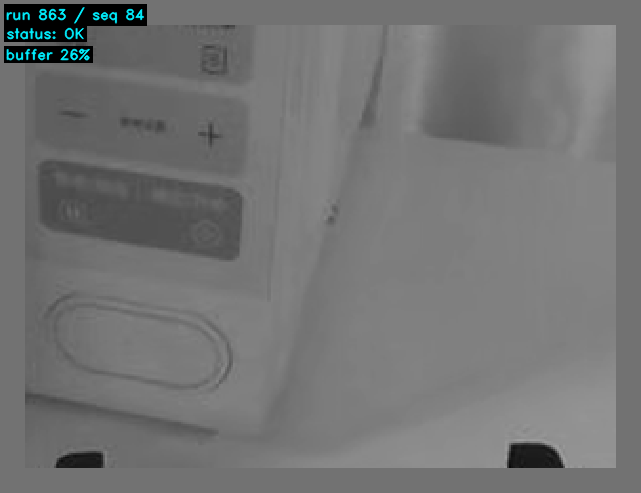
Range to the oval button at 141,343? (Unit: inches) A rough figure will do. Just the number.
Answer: 12
